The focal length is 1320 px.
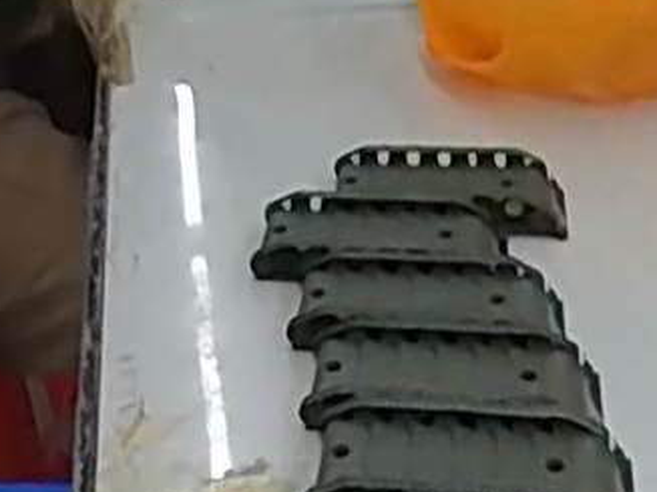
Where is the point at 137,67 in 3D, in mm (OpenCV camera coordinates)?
(-97, -91, 664)

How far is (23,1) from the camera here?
1010mm

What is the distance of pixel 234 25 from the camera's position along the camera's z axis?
0.696m

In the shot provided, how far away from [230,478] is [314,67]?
1.060 ft

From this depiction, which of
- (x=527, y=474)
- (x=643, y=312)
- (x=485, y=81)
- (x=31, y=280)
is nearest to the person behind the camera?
(x=527, y=474)

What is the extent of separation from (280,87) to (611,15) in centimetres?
16.9

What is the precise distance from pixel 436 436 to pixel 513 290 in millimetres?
85

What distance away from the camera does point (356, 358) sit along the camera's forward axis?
459 mm

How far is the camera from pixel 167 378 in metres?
0.459

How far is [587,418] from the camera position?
0.430 m

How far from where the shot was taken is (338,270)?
0.501 m

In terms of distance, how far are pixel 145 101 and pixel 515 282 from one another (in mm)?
223

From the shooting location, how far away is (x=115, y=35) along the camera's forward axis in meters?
0.693

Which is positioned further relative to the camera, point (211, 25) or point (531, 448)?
point (211, 25)

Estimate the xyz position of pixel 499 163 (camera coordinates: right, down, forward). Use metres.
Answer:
(0.073, -0.035, 0.567)

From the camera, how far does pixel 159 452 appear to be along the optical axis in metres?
0.433

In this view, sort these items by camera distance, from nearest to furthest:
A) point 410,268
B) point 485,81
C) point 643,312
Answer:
point 410,268
point 643,312
point 485,81

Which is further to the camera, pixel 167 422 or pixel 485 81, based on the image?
pixel 485 81

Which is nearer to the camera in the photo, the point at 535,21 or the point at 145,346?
the point at 145,346

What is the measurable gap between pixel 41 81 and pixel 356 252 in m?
0.625

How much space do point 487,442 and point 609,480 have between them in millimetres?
39

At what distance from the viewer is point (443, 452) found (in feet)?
1.370

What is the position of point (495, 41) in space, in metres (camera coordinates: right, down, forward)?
(0.080, -0.098, 0.632)
